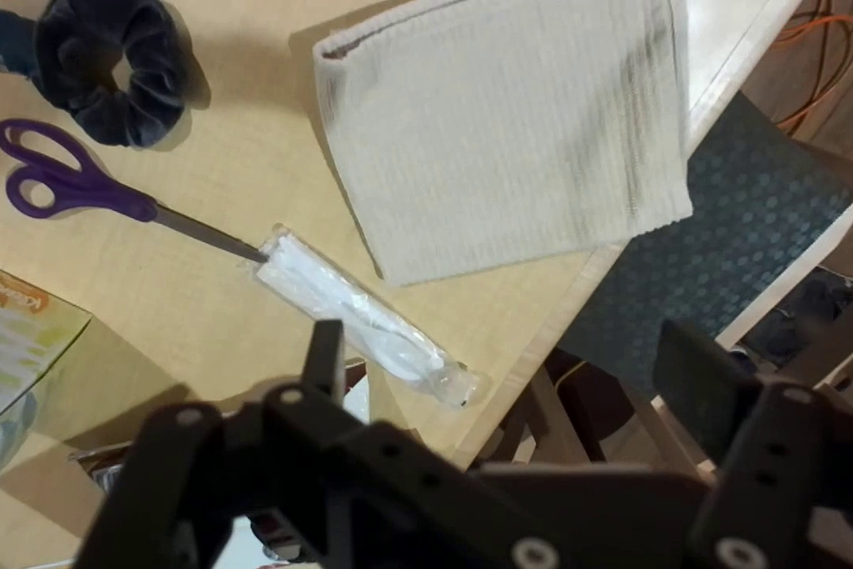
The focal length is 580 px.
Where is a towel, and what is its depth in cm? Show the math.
Location: (509, 142)
Opposite edges: (332, 157), (686, 91)
Size in the image = sqrt((686 - 332)^2 + (157 - 91)^2) = 360 px
Actual size: about 23.1 cm
Distance = focal length * actual size / size in the image = 580 * 23.1 / 360 = 37.2 cm
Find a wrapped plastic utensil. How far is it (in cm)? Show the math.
Location: (361, 312)
Opposite edges: (263, 247), (467, 403)
Size in the image = sqrt((467 - 263)^2 + (403 - 247)^2) = 257 px
Actual size: about 21.2 cm
Distance = focal length * actual size / size in the image = 580 * 21.2 / 257 = 47.8 cm
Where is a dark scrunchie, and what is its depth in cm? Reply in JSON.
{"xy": [112, 66], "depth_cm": 38.1}
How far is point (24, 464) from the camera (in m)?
0.546
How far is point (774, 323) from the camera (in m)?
1.164
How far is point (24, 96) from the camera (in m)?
0.393
